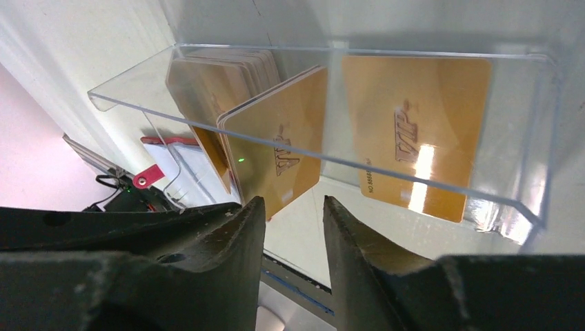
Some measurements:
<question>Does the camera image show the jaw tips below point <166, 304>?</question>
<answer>No.</answer>
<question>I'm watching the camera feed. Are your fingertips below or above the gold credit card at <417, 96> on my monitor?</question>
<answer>The fingertips appear below the gold credit card at <417, 96> in the photo.</answer>
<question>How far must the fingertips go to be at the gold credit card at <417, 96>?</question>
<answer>Distance is 74mm.</answer>
